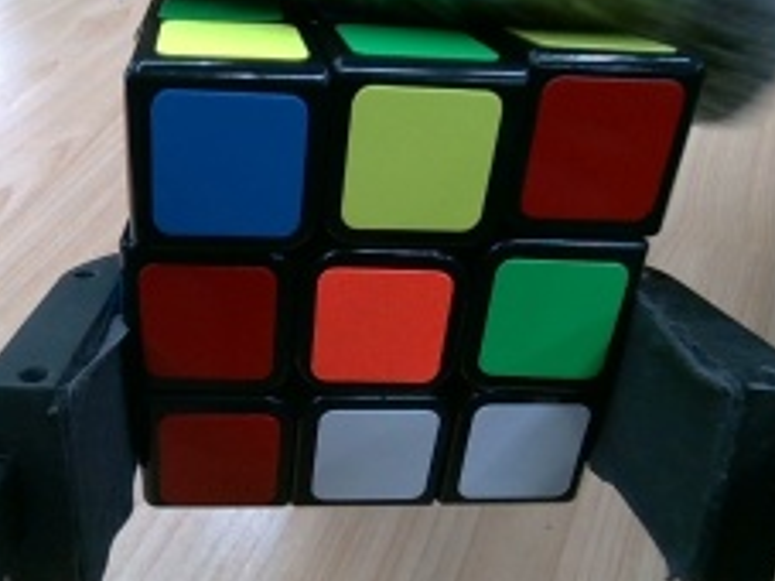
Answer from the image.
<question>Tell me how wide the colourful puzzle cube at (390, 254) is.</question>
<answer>Roughly 6 cm.</answer>
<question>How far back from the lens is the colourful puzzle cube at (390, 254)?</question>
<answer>Roughly 8 cm.</answer>
